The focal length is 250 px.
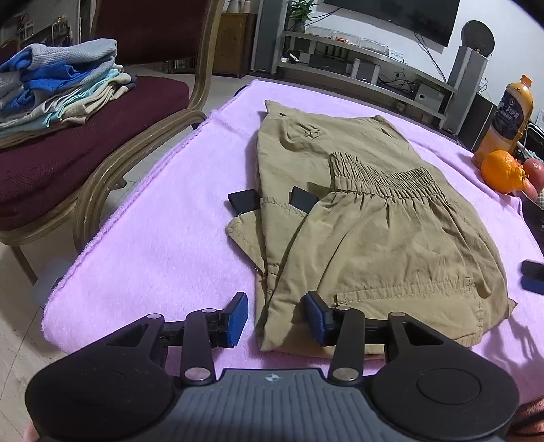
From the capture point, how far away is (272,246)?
18.0cm

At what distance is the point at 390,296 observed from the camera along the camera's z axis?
16.4 centimetres

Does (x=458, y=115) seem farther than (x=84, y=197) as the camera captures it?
Yes

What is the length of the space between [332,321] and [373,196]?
0.479 ft

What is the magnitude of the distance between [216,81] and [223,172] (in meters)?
2.01

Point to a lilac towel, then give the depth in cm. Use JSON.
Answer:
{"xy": [153, 238], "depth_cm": 18.6}

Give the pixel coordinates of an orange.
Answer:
(502, 172)

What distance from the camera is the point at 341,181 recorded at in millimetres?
216

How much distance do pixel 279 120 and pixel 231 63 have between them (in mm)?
2043

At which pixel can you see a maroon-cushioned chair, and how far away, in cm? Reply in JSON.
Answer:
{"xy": [85, 153], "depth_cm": 19.4}

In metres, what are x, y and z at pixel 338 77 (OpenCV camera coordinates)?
(0.557, -1.385, 1.767)

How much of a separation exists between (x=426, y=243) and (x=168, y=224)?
0.715ft

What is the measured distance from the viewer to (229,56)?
1.73 meters

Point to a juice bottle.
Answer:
[507, 119]

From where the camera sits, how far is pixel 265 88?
498 mm

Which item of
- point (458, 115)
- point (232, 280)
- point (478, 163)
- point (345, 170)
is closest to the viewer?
point (232, 280)

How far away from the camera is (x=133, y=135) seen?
0.838 feet

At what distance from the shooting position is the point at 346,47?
5.251ft

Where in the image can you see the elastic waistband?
(388, 184)

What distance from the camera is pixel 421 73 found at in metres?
1.56

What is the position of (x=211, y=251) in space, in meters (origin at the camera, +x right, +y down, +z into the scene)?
(-0.046, 0.008, 0.187)

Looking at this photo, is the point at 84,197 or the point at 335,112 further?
the point at 335,112
